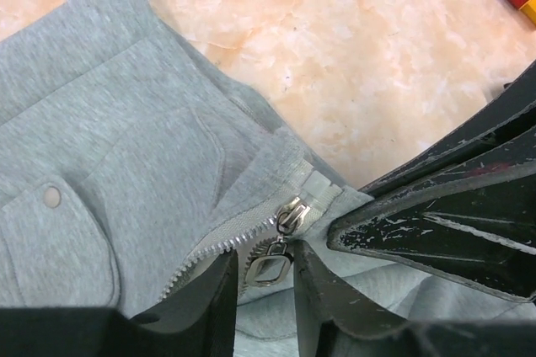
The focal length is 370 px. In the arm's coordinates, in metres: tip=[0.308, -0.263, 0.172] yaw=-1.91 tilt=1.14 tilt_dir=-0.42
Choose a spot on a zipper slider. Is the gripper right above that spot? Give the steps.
Zipper slider: pixel (292, 210)
Going straight down, the gripper lands at: (267, 249)
Gap right in the image ≈ 0.006 m
Gap up in the image ≈ 0.013 m
Image right, in the arm's axes = (cos(yaw), sin(yaw)) = (cos(-1.91), sin(-1.91)) = (-0.333, -0.943)
Image up, in the arm's axes = (-sin(yaw), cos(yaw)) = (0.943, -0.333)
Move = gap right * image right + gap up * image up = 0.006 * (-0.333, -0.943) + 0.013 * (0.943, -0.333) = (0.010, -0.010) m
Target = tip + move = (0.308, -0.263) + (0.010, -0.010) = (0.318, -0.273) m
Length of the move = sqrt(0.010^2 + (-0.010)^2) = 0.014 m
Lined up (within 0.02 m)? 0.014 < 0.02, so yes
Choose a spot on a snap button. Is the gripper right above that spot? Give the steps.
Snap button: pixel (52, 194)
Going straight down, the gripper lands at: (267, 249)
Gap right in the image ≈ -0.134 m
Gap up in the image ≈ 0.053 m
Image right, in the arm's axes = (cos(yaw), sin(yaw)) = (cos(-1.91), sin(-1.91)) = (-0.333, -0.943)
Image up, in the arm's axes = (-sin(yaw), cos(yaw)) = (0.943, -0.333)
Move = gap right * image right + gap up * image up = -0.134 * (-0.333, -0.943) + 0.053 * (0.943, -0.333) = (0.095, 0.109) m
Target = tip + move = (0.308, -0.263) + (0.095, 0.109) = (0.403, -0.154) m
Length of the move = sqrt(0.095^2 + 0.109^2) = 0.145 m
Lined up (within 0.02 m)? 0.145 >= 0.02, so no
